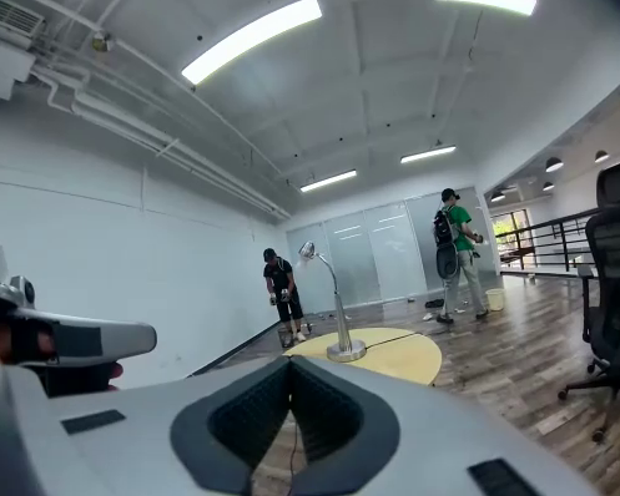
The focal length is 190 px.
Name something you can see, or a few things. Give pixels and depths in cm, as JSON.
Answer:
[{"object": "lamp", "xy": [342, 327], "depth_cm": 67.0}]

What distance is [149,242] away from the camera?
6.028 feet

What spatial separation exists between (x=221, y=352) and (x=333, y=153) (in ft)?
15.261

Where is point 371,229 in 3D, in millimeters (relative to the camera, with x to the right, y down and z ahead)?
(1638, -494, 4969)

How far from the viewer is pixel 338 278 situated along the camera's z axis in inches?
198.86

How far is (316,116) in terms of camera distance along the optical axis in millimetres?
3372

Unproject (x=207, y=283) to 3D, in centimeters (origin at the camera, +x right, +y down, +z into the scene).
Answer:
(-158.6, 54.0, 261.0)

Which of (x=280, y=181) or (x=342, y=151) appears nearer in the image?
(x=342, y=151)

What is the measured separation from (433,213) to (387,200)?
1272 millimetres

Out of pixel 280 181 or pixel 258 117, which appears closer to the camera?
pixel 258 117

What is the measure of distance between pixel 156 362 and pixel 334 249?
15.077 feet

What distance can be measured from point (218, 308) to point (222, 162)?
9.490ft

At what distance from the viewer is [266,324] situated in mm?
3768

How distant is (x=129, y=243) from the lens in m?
1.577

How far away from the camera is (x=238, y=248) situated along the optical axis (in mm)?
3647

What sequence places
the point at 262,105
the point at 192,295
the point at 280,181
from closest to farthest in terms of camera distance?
the point at 192,295 < the point at 262,105 < the point at 280,181

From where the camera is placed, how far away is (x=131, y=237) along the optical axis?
5.324 feet

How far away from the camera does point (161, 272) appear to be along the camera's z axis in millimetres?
1911
